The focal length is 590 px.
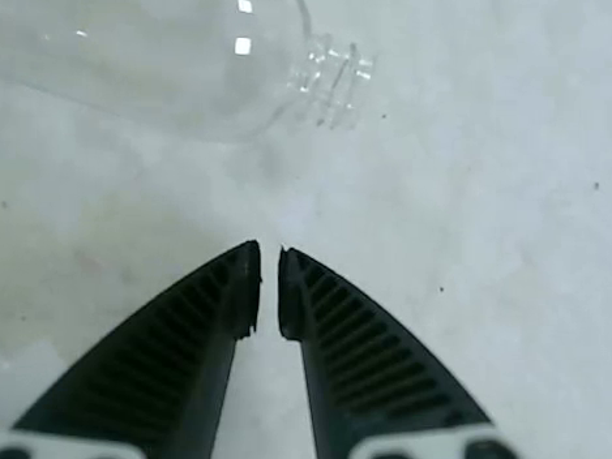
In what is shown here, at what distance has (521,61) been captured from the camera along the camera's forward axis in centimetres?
16.8

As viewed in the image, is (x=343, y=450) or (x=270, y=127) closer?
(x=343, y=450)

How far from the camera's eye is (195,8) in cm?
15.6

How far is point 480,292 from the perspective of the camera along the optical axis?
159 millimetres

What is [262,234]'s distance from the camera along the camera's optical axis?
0.498 ft

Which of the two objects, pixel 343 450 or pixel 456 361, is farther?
pixel 456 361

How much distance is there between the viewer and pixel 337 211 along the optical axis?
6.11 inches

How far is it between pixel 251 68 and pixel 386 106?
38 millimetres

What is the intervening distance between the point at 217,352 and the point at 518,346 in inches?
3.48

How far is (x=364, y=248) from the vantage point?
15.5 centimetres

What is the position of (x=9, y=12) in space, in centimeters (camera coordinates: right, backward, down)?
(-7.6, -14.8, -5.6)

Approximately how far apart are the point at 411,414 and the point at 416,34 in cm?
11.3

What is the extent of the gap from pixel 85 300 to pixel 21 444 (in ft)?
0.232

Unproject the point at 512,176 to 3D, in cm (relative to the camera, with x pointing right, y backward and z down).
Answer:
(5.7, -16.3, -1.5)

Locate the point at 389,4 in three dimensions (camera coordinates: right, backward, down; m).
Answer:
(0.024, -0.165, -0.064)

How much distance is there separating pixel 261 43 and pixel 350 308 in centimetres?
8.1

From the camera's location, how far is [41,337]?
0.142 m

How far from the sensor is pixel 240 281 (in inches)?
4.86

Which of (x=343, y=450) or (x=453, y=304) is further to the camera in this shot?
(x=453, y=304)

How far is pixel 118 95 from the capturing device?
0.150m

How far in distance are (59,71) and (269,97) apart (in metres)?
0.054
